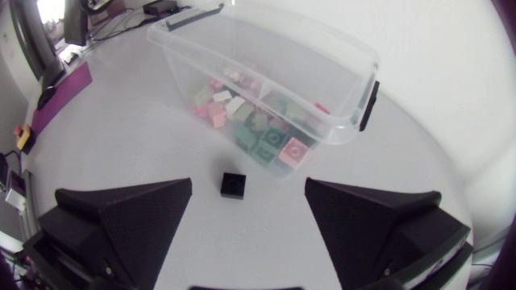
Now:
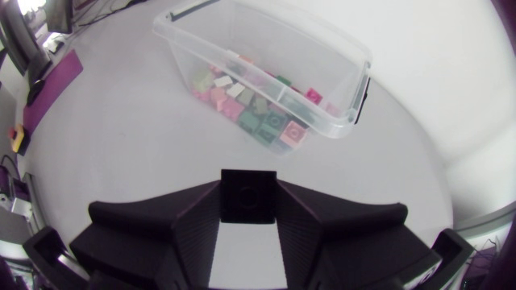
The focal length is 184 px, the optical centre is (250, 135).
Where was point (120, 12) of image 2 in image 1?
[133, 30]
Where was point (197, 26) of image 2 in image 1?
[196, 38]
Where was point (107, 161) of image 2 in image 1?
[100, 170]
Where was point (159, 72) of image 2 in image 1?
[161, 88]
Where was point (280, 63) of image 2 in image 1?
[283, 78]
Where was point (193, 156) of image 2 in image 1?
[184, 174]
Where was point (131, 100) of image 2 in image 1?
[130, 113]
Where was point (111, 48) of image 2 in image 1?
[120, 64]
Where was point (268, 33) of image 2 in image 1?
[270, 46]
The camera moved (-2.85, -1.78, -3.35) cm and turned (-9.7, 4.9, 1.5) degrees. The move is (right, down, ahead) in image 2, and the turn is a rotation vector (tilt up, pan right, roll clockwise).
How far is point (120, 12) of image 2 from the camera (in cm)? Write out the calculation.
In image 1: (133, 30)
Lens distortion: too large to triangulate
Depth ≈ 51.6 cm
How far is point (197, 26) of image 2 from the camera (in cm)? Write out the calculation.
In image 1: (196, 38)
Lens distortion: too large to triangulate
Depth ≈ 26.8 cm
